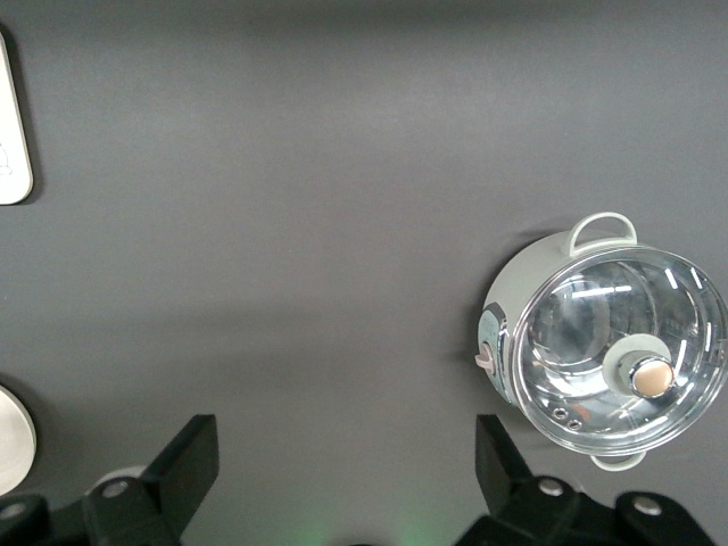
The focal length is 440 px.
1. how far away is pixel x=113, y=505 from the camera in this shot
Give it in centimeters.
10.1
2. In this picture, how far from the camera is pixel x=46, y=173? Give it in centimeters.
55.7
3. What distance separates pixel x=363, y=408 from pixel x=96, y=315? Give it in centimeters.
39.2
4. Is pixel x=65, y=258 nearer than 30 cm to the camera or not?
no
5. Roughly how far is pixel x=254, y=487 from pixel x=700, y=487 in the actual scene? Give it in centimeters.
67.9
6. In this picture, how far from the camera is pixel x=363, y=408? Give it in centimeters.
63.2
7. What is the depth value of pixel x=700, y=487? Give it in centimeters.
66.7
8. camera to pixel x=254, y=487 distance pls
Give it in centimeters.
65.9
